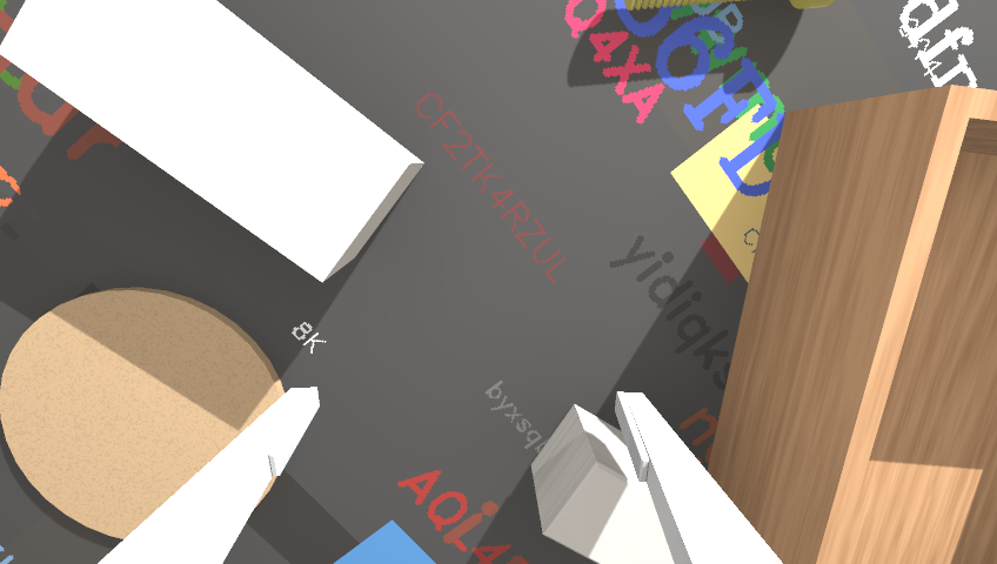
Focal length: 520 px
the surface at column 996, row 515 axial distance ahead of gripper: 0.023 meters
the block at column 221, row 118 offset from gripper (L/R): 0.057 meters to the left
the bin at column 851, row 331 alignment move from the gripper's centerline: 0.096 meters to the right, 0.030 meters up
